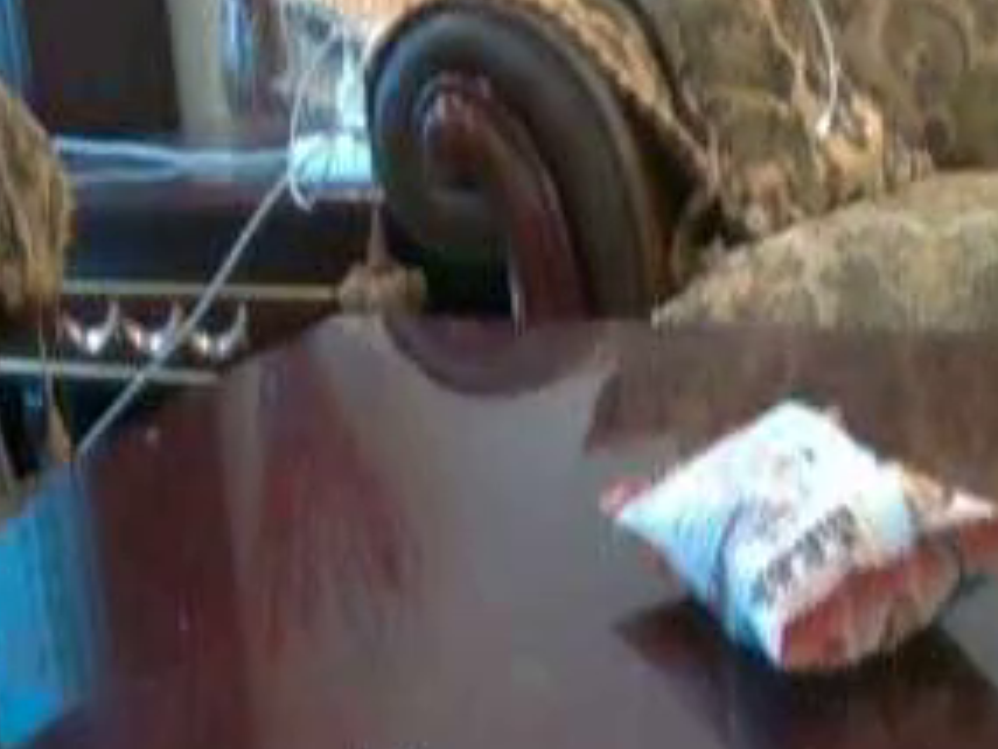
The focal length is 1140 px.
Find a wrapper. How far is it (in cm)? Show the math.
Pixel: (817, 547)
Opposite edges: (754, 421), (916, 632)
Size in pixels = √((916 - 754)² + (632 - 421)²) = 266 px
Real size ≈ 7.2 cm
Depth = focal length × real size / size in pixels = 1140 × 7.2 / 266 = 30.9 cm
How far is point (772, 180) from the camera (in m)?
1.18
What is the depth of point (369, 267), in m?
1.26
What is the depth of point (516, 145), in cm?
113.1
